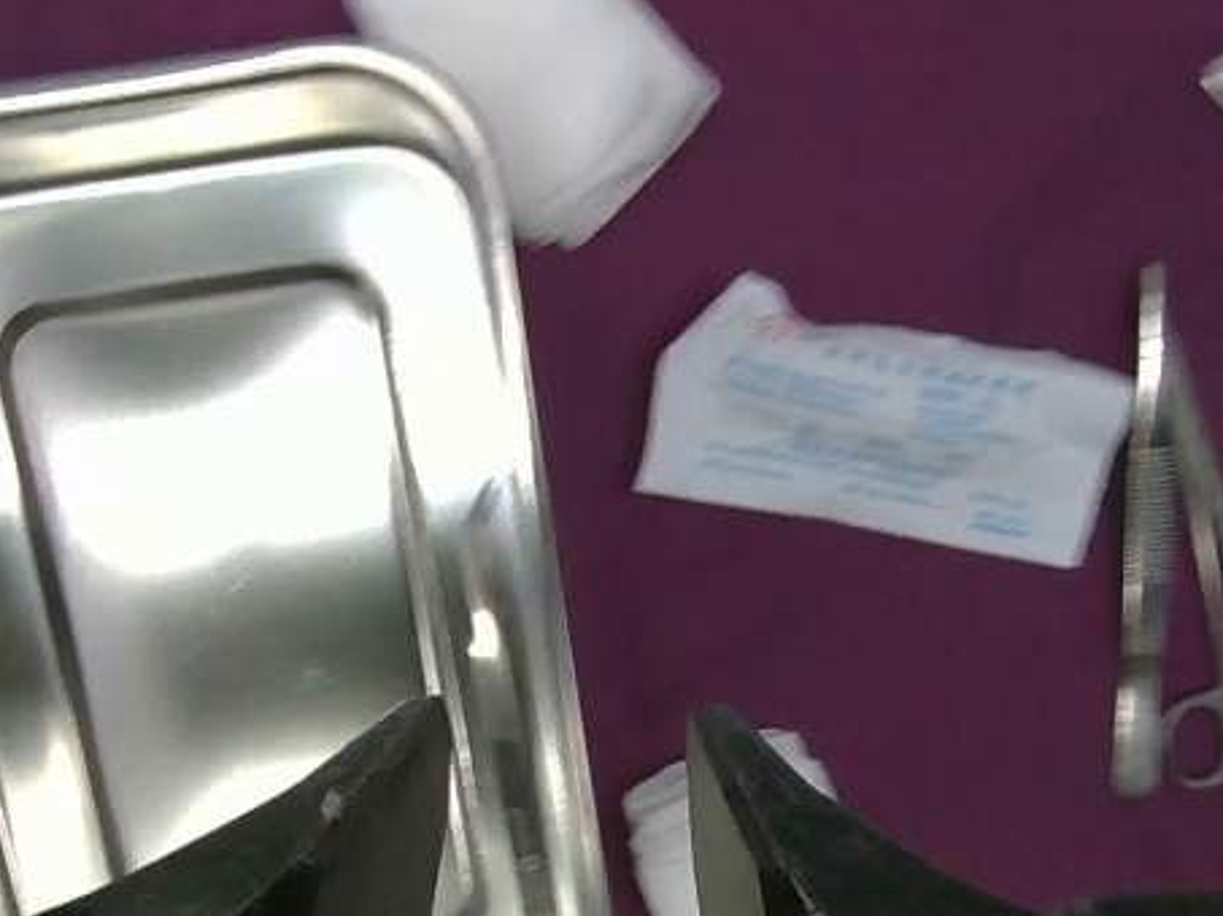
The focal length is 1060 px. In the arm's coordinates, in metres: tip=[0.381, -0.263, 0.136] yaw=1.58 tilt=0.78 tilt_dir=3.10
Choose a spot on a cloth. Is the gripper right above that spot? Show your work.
Cloth: at (584, 90)
Where the gripper would land: (561, 640)
Offset right in the picture ≈ 0.007 m
Offset up in the picture ≈ 0.120 m
Picture right, in the arm's axes = (cos(yaw), sin(yaw)) = (cos(1.58), sin(1.58)) = (-0.009, 1.000)
Picture up, in the arm's axes = (-sin(yaw), cos(yaw)) = (-1.000, -0.009)
Move = offset right × picture right + offset up × picture up = 0.007 × (-0.009, 1.000) + 0.120 × (-1.000, -0.009) = (-0.120, 0.006) m
Goal = tip + move = (0.381, -0.263) + (-0.120, 0.006) = (0.261, -0.257) m
Distance to move = √((-0.120)² + 0.006²) = 0.120 m
Lined up (within 0.02 m)? 0.120 ≥ 0.02, so no
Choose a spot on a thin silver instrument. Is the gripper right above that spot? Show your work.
Thin silver instrument: at (1148, 544)
Where the gripper would land: (561, 640)
Offset right in the picture ≈ 0.150 m
Offset up in the picture ≈ 0.018 m
Picture right, in the arm's axes = (cos(yaw), sin(yaw)) = (cos(1.58), sin(1.58)) = (-0.009, 1.000)
Picture up, in the arm's axes = (-sin(yaw), cos(yaw)) = (-1.000, -0.009)
Move = offset right × picture right + offset up × picture up = 0.150 × (-0.009, 1.000) + 0.018 × (-1.000, -0.009) = (-0.019, 0.150) m
Goal = tip + move = (0.381, -0.263) + (-0.019, 0.150) = (0.362, -0.113) m
Distance to move = √((-0.019)² + 0.150²) = 0.151 m
Lined up (within 0.02 m)? 0.151 ≥ 0.02, so no
